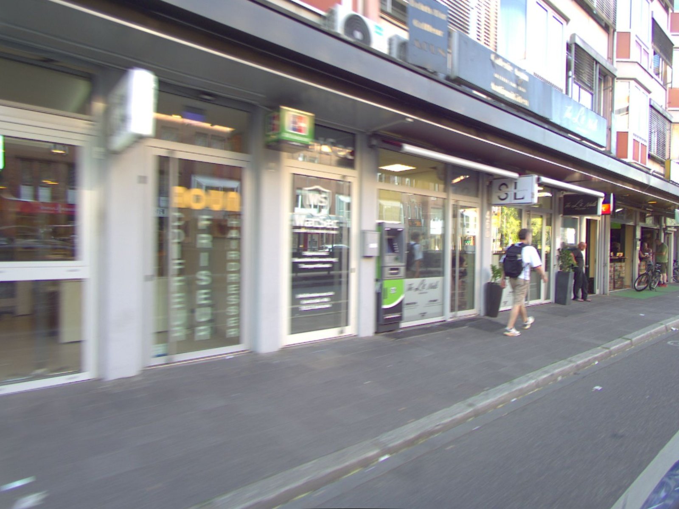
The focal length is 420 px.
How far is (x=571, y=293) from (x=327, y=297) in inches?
294

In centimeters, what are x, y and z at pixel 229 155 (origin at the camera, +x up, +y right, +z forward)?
(114, -130, 507)

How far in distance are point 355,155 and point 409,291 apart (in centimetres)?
236

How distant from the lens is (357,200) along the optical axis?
6.31 metres

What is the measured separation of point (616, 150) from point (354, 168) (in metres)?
7.99

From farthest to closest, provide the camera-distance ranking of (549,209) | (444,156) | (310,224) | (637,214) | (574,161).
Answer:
(637,214)
(549,209)
(574,161)
(444,156)
(310,224)

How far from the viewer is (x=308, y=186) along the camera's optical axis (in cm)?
577

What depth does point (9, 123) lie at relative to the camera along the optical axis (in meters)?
3.74

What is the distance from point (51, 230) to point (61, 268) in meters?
0.42

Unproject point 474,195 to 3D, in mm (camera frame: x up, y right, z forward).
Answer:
(1117, 2669, 8204)

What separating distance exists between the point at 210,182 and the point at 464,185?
4808mm

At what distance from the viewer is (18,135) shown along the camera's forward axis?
3780 millimetres

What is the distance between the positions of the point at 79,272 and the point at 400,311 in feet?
14.4

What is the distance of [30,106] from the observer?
12.6 feet

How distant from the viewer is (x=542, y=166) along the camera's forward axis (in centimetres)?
889

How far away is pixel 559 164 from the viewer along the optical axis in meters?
8.69

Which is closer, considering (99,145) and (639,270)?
(99,145)

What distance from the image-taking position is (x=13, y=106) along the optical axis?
12.3 feet

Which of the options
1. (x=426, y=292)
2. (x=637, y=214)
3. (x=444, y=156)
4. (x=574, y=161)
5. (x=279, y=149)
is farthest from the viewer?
(x=637, y=214)

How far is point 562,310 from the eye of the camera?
9189 millimetres

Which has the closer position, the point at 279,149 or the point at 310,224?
the point at 279,149

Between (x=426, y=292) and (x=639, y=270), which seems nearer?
(x=426, y=292)

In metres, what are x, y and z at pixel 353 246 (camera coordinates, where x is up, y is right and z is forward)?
(0.11, 0.21, 6.29)
